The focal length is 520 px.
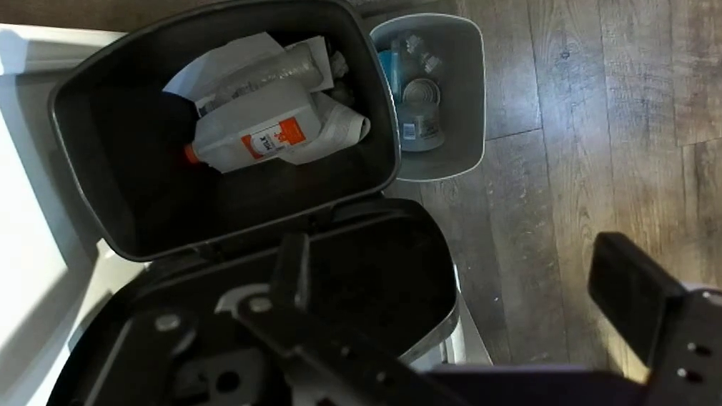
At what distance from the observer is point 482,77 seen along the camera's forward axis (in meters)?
0.92

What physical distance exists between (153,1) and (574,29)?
92.8 cm

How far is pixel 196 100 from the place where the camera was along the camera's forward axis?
104.2 cm

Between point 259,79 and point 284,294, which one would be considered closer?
point 284,294

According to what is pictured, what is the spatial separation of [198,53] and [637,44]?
0.97m

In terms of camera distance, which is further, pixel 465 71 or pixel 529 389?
pixel 465 71

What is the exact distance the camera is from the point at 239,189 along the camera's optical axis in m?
0.90

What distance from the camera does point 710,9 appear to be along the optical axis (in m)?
1.20

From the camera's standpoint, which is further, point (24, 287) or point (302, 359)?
point (24, 287)

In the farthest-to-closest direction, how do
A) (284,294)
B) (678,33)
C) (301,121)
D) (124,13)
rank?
(678,33) > (124,13) > (301,121) > (284,294)

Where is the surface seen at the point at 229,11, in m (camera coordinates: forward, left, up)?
(0.599, 0.151, 0.219)

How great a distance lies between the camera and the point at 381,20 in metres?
1.15

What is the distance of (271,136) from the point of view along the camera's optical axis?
94.6 centimetres

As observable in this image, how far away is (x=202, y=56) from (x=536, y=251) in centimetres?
93.6

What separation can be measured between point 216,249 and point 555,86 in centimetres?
91.3

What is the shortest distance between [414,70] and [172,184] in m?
0.56

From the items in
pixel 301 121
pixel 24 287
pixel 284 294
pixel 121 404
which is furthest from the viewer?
pixel 301 121

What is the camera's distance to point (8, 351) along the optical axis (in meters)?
0.55

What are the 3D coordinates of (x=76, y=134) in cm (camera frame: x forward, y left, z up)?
(65.3, 35.5, 8.6)

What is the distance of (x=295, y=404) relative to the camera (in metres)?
0.10

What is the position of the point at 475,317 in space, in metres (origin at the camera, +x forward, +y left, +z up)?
(1.415, -0.309, -0.310)

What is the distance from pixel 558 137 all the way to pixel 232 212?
0.85m

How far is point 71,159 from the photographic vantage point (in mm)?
634
